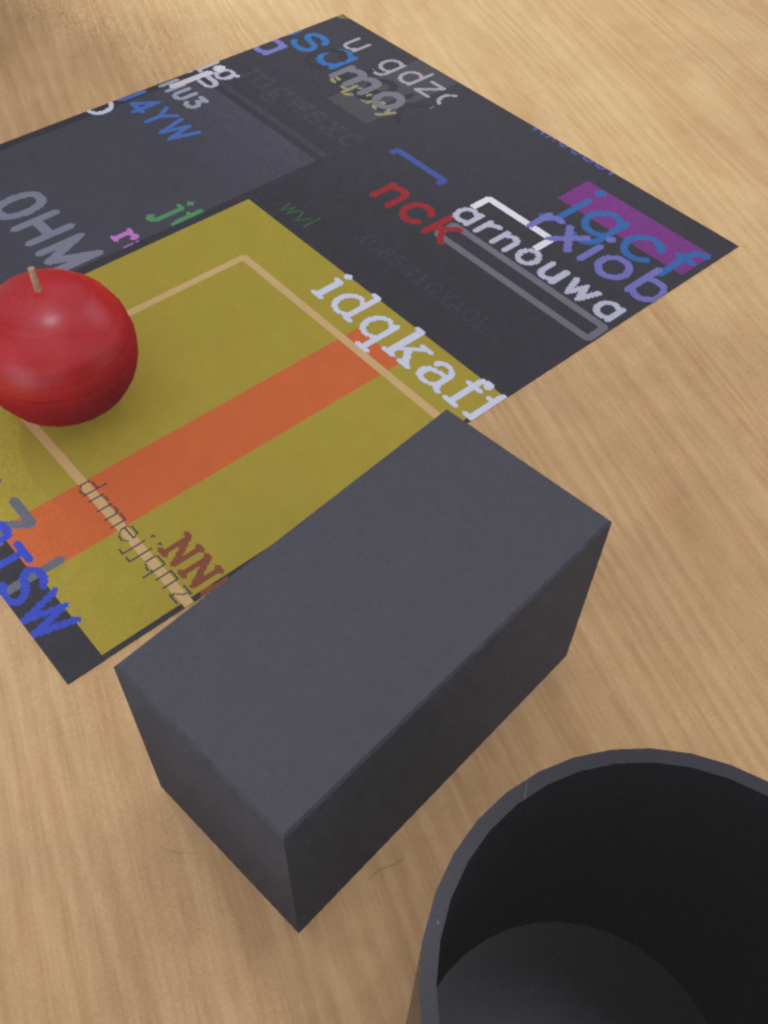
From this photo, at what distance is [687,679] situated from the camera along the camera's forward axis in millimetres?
335

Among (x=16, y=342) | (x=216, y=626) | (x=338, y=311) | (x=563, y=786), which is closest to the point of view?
(x=563, y=786)

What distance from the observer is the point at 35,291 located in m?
0.362

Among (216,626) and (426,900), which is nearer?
(216,626)

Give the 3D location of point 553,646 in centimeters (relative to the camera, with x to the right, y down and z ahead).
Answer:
(5.5, 4.3, 31.4)

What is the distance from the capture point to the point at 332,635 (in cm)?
25.2

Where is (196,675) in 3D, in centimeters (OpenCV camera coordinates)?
(-4.7, 4.1, 24.4)

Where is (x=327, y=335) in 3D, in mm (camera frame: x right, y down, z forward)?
(-25, -79, 437)

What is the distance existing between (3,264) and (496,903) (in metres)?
0.369

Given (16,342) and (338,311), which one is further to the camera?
(338,311)

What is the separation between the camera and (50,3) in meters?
0.624

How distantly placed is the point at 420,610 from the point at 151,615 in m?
0.127

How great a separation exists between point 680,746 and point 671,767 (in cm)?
13.4

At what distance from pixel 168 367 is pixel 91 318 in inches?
2.39

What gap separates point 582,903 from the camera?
0.266 meters

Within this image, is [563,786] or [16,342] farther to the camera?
[16,342]

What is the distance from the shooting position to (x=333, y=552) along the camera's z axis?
10.56 inches

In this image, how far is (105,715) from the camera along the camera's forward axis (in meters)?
0.321

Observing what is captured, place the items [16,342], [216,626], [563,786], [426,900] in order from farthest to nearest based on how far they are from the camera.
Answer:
[16,342]
[426,900]
[216,626]
[563,786]

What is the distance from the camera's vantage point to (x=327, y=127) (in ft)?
1.777

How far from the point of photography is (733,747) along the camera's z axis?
12.58 inches

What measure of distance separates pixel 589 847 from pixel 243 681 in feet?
0.303

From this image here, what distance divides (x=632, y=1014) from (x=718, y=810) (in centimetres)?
9.9
